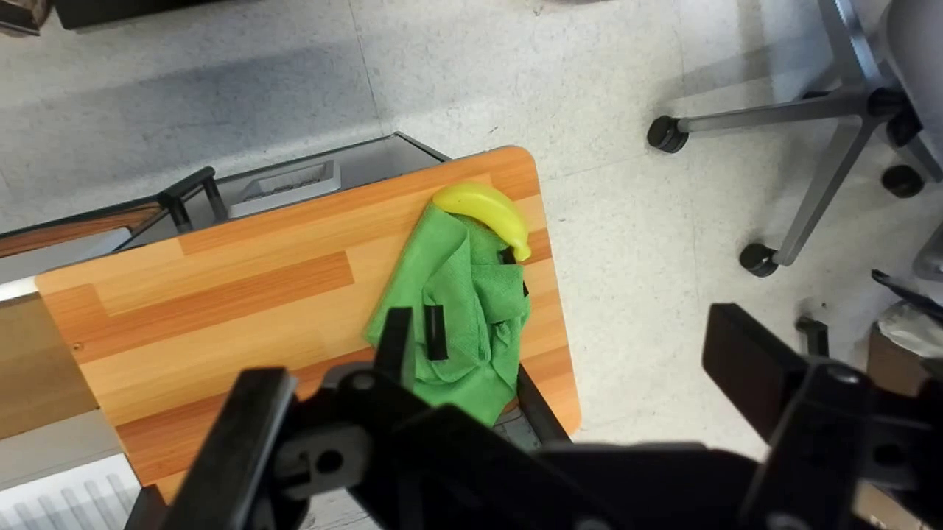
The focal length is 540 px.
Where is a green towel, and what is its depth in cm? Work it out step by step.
Location: (453, 274)
Edge pixels: (389, 282), (519, 344)
Apparent size = √((519 - 389)² + (344 - 282)²) = 144 px
Actual size ≈ 12.8 cm
Depth = focal length · actual size / apparent size = 540 · 12.8 / 144 = 48.0 cm
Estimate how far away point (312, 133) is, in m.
0.958
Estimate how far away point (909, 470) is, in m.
0.113
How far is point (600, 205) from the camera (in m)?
1.119
